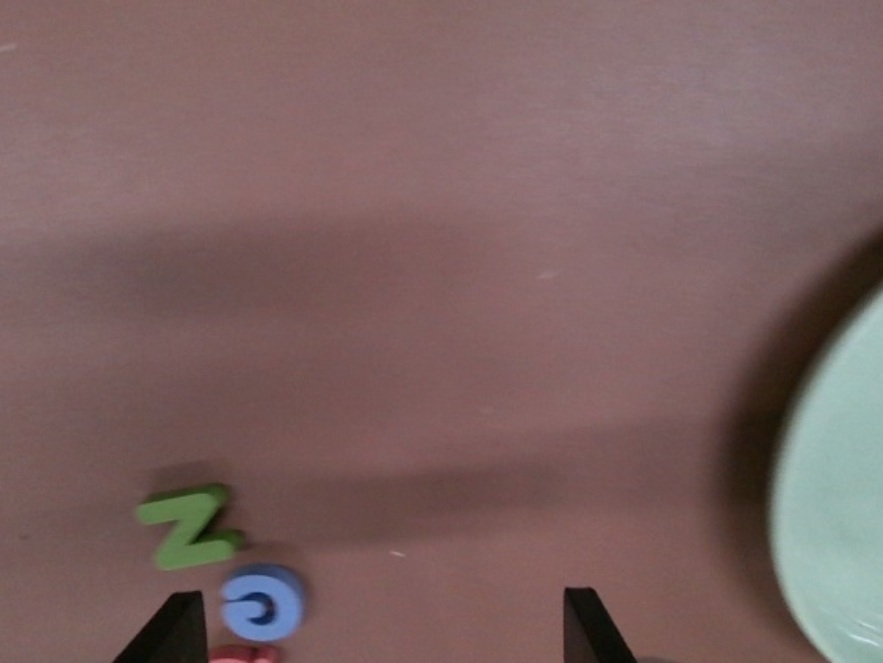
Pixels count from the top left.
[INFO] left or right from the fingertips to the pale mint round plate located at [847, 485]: right
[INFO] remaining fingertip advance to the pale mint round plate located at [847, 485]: 6 centimeters
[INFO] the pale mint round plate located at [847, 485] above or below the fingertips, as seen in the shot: above
